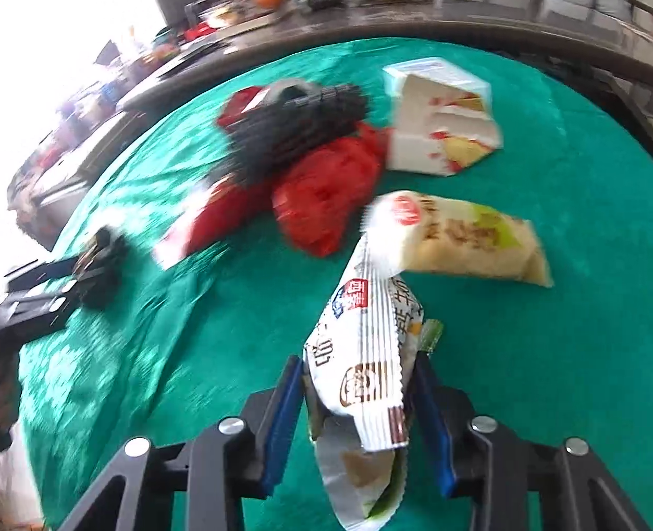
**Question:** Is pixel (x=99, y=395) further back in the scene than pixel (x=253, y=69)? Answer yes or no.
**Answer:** No.

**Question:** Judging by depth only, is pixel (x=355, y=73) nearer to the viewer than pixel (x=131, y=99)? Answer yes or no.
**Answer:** Yes.

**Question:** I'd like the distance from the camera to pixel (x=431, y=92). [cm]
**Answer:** Close to 20 cm.

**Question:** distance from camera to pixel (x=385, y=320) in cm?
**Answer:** Pixel (x=385, y=320) sits about 10 cm away.

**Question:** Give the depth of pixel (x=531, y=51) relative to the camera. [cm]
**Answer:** It's 33 cm away.

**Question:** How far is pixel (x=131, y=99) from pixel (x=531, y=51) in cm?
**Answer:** roughly 83 cm

